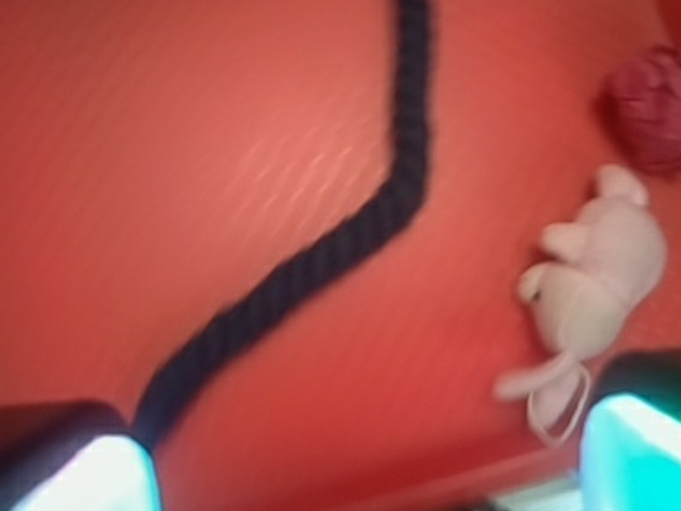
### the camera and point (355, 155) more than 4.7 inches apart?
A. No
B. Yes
B

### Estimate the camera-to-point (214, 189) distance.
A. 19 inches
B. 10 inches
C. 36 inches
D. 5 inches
B

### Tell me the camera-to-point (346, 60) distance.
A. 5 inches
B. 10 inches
B

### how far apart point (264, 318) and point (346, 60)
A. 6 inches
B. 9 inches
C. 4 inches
C

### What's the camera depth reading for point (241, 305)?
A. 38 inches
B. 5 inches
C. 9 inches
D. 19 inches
C

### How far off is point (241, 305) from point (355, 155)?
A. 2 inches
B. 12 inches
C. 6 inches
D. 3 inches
D

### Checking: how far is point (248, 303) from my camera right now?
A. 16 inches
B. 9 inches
B

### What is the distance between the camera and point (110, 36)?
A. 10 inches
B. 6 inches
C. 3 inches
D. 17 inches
A

